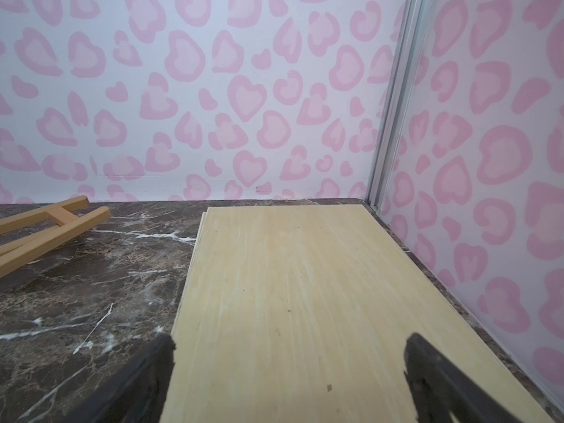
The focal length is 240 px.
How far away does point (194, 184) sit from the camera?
518mm

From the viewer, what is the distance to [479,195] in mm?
332

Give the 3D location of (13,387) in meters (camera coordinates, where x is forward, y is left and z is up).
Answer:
(0.195, 0.217, -0.133)

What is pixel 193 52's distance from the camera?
1.384 ft

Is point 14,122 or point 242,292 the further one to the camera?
point 14,122

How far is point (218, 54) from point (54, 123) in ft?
1.05

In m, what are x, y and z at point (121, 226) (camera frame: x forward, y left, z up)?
(0.399, 0.266, -0.024)

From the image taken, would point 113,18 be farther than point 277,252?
Yes

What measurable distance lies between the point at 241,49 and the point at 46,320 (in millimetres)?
451

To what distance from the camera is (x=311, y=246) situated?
13.90 inches

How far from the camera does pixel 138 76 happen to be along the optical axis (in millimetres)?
426

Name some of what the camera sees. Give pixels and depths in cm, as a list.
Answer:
- plywood board (299, 293): 27.4 cm

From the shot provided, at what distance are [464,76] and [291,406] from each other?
0.46m

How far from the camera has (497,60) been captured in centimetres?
30.5

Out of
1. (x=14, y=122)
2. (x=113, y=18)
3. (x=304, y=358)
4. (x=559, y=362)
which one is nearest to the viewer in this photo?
(x=304, y=358)

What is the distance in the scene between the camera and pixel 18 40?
0.39 m

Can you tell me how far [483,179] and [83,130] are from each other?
673 mm

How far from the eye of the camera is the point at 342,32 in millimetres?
433
